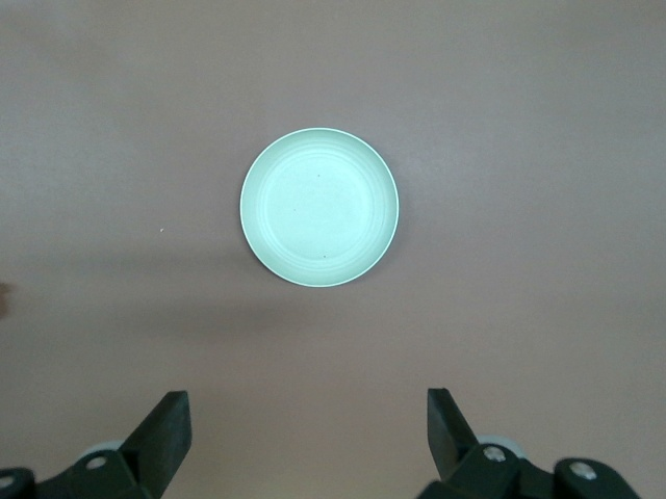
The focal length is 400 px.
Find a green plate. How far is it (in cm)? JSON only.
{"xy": [319, 192], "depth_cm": 58.5}
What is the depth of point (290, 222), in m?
0.588
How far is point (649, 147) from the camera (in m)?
0.592
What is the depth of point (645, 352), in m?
0.630
